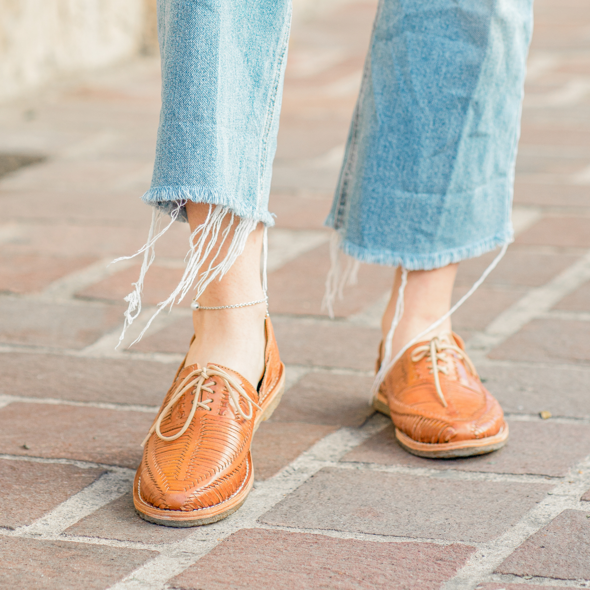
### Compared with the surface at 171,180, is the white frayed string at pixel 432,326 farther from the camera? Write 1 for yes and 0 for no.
1

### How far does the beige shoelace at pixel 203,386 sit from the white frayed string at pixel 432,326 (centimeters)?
24.3 cm

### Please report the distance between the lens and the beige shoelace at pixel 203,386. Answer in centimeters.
110.2 cm

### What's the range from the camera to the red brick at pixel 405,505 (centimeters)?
107.0 cm

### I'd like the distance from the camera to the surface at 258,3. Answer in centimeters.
105.3 cm

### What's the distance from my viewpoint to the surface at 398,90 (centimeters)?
117.6 cm

